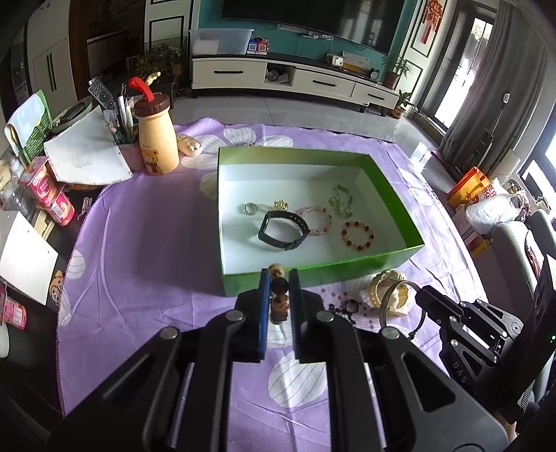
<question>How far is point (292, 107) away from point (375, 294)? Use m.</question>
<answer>About 1.740 metres</answer>
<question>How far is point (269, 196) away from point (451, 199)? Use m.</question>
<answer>About 1.555 metres</answer>
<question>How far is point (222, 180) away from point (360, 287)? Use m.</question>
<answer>About 0.282 metres</answer>
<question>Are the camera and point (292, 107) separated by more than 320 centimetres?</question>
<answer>No</answer>
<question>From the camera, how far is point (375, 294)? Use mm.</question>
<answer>About 254 millimetres</answer>
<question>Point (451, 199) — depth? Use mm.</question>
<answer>About 1191 millimetres</answer>
